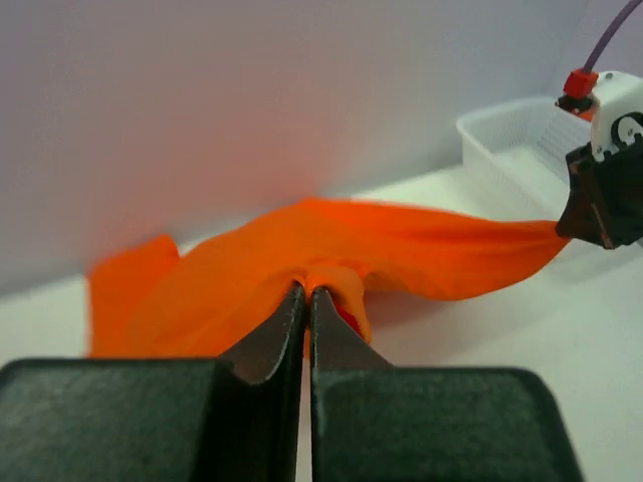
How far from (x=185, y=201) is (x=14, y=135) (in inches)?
9.01

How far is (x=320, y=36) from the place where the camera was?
20.85 inches

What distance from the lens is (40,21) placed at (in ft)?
1.290

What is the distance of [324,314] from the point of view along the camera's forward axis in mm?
112

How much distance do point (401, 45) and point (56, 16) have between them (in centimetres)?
44.3

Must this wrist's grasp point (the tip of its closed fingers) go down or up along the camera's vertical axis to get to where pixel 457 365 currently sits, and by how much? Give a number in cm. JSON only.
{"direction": "down", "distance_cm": 14.9}

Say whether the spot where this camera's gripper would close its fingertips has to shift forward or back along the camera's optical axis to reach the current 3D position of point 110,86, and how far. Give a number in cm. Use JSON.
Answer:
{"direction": "forward", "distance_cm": 31.3}

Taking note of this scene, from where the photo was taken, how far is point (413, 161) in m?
0.800

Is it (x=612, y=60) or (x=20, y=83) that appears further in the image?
(x=612, y=60)

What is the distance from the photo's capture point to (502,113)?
2.603 feet

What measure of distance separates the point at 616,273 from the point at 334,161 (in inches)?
20.94

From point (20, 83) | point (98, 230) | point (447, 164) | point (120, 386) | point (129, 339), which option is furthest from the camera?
point (447, 164)

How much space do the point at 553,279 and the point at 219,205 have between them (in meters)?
0.581

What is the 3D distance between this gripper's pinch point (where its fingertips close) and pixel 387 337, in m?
0.458

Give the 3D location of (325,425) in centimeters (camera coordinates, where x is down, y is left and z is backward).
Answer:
(1.5, 0.0, -3.1)

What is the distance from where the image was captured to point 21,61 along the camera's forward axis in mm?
409

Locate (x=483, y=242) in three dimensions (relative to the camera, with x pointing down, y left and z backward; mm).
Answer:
(-2, -181, -455)

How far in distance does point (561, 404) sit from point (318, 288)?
21.37 inches

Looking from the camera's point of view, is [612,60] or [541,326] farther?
[612,60]

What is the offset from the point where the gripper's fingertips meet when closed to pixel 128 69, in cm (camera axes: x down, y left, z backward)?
(-23.0, 22.8, -30.9)

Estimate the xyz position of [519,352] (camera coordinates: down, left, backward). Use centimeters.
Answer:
(16.1, -28.4, -57.5)

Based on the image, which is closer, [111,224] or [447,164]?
[111,224]

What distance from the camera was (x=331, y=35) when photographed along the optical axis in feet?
1.755

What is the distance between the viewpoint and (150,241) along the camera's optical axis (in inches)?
25.65

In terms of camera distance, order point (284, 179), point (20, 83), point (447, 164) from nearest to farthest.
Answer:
point (20, 83) → point (284, 179) → point (447, 164)

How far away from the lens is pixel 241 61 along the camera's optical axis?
0.507 meters

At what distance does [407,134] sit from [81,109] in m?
0.523
